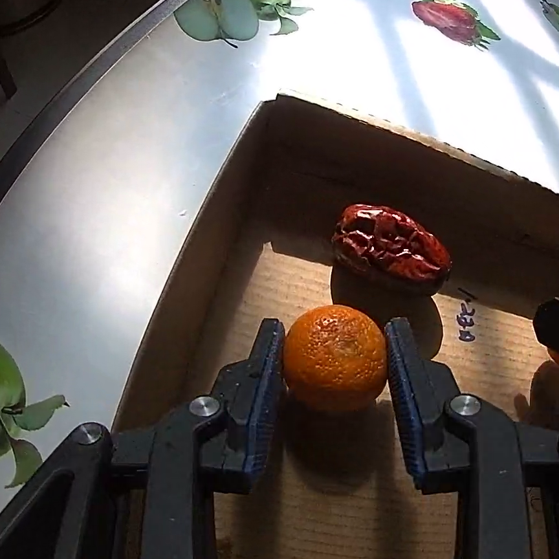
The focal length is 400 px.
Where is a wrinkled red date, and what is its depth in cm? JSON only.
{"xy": [375, 241], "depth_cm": 13.7}
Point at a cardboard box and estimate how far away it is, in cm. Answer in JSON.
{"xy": [336, 538], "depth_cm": 10.6}
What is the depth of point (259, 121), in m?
0.141
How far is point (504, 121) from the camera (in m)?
0.228
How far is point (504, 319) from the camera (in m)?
0.159
